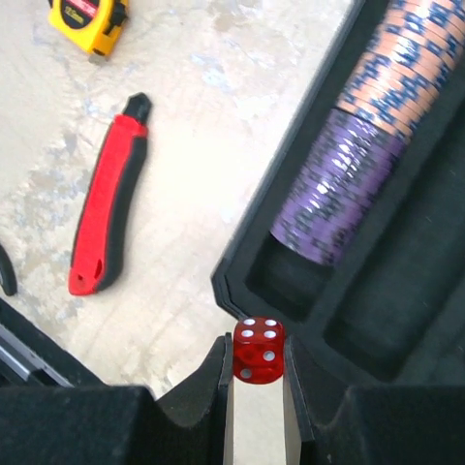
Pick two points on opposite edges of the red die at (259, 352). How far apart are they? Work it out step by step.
Real span ≈ 2.3 cm
Edges: (259, 318), (259, 384)
Apparent span = 384 − 318 = 66 px
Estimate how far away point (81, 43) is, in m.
0.309
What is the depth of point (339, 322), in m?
0.231
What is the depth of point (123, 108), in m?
0.323
